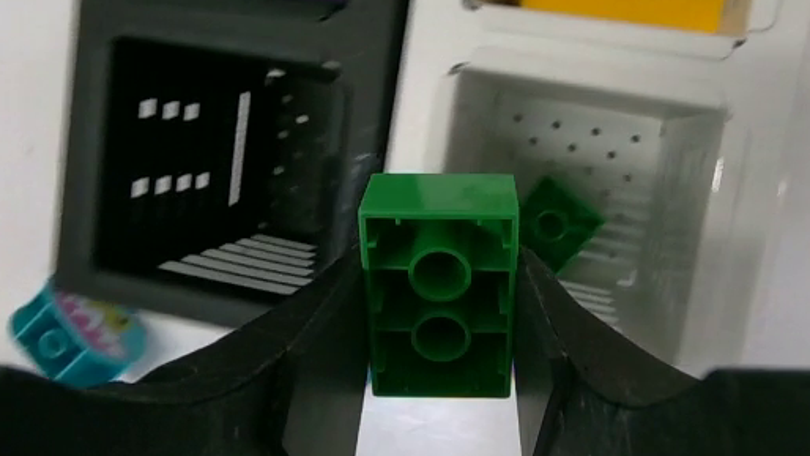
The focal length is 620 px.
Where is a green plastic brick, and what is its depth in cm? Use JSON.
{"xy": [440, 234], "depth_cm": 12.7}
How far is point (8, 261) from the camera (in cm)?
35.7
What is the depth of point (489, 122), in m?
0.258
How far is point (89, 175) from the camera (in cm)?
19.8
